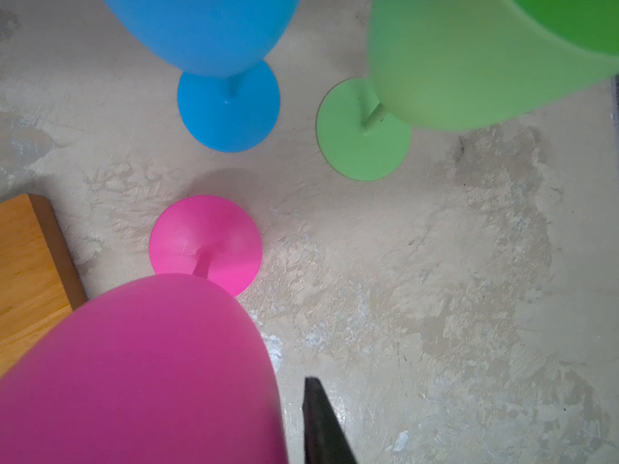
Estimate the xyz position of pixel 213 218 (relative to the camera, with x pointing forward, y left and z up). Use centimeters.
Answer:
(21.2, 6.9, 0.9)

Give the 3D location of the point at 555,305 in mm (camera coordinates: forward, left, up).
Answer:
(267, -199, -56)

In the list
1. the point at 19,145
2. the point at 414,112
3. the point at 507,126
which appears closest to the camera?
the point at 414,112

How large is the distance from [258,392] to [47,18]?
0.929ft

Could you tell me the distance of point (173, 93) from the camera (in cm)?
21.5

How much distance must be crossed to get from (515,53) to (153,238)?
8.18 inches

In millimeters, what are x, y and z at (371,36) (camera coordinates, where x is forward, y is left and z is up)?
(124, -24, 74)

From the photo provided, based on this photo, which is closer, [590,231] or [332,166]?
[332,166]

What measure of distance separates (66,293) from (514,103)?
0.800ft

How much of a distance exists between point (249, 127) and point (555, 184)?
254mm

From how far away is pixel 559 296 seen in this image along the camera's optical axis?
10.53 inches

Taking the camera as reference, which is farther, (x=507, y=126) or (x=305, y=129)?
(x=507, y=126)

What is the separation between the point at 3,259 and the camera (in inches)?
6.90

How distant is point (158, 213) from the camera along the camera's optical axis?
212 millimetres

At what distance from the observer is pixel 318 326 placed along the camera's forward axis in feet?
0.76

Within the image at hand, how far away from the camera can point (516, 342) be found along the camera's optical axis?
26.0 centimetres

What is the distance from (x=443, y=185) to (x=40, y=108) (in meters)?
0.30

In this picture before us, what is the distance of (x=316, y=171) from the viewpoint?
0.23 meters

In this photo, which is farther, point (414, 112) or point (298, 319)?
point (298, 319)

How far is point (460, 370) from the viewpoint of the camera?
0.822 feet

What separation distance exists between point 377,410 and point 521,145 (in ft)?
0.76

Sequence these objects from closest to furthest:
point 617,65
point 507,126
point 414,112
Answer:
point 617,65 → point 414,112 → point 507,126

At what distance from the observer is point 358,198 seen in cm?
23.9
